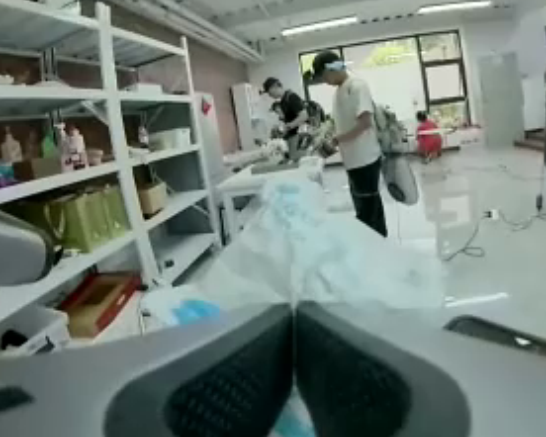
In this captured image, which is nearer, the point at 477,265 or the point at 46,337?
the point at 46,337

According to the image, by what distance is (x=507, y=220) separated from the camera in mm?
2117

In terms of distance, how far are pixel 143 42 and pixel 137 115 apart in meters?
0.863

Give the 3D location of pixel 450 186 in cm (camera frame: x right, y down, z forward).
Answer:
(212.0, -31.4, 324.8)

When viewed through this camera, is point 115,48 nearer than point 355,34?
Yes

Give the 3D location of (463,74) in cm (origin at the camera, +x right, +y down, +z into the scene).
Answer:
(323.6, -232.0, 406.5)

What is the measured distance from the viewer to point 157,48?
204.8 centimetres

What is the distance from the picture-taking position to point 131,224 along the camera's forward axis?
175.5cm

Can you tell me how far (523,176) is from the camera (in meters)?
2.908

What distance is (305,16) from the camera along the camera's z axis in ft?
12.428

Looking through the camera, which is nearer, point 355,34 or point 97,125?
point 97,125

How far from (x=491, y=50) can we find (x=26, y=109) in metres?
6.122

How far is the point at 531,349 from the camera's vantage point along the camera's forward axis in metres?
0.411

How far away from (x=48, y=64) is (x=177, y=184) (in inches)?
57.97

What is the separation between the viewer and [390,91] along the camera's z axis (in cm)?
446.2

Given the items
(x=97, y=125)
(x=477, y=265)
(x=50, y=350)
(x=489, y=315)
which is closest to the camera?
(x=50, y=350)

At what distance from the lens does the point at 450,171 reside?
153.16 inches

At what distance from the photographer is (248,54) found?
4398 mm

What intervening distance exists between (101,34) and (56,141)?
681 mm

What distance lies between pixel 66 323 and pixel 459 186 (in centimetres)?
376.2

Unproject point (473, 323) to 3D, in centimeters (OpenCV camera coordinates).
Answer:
(38.0, 21.9, 51.4)

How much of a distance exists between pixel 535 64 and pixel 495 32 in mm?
940

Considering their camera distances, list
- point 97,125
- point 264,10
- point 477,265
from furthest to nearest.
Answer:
point 264,10 > point 97,125 > point 477,265
